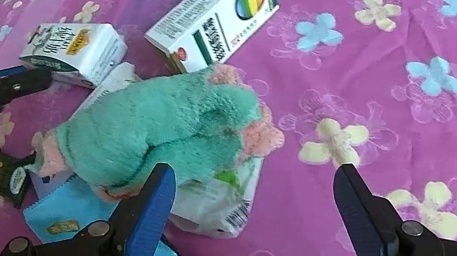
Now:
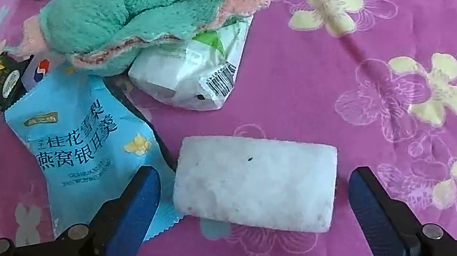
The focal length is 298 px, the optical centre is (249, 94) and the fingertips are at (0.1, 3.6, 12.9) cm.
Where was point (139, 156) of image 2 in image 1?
out of view
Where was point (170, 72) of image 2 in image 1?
[192, 206]
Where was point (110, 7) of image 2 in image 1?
[132, 148]
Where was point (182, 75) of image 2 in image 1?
[203, 210]
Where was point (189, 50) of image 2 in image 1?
[209, 187]
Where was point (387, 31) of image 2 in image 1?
[387, 162]
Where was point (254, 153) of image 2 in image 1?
out of view
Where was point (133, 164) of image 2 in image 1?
out of view
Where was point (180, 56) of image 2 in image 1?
[200, 192]
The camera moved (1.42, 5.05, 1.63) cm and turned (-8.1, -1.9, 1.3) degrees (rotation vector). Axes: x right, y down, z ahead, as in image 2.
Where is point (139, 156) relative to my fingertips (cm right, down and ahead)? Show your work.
Match in image 1: out of view, so can't triangulate
Depth by eye: about 12.6 cm
Right of the camera: about -5.0 cm
Down from the camera: about 2.8 cm
From the fingertips = (right, down, depth) - fingertips = (-5.0, 2.8, 12.6) - (0.1, 3.6, 12.9) = (-5.1, -0.8, -0.3) cm
Between the fingers? no
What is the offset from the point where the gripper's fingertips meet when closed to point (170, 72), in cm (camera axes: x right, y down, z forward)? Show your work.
Match in image 1: (192, 206)
Lens distortion: too large to triangulate
Depth by eye: about 14.2 cm
Right of the camera = (x - centre x) * depth / focal length = (170 - 249) * 14.2 / 298 = -3.8 cm
Down from the camera = (y - centre y) * depth / focal length = (72 - 94) * 14.2 / 298 = -1.0 cm
From the fingertips = (right, down, depth) - fingertips = (-3.8, -1.0, 14.2) - (0.1, 3.6, 12.9) = (-3.9, -4.6, 1.3) cm
Between the fingers? no
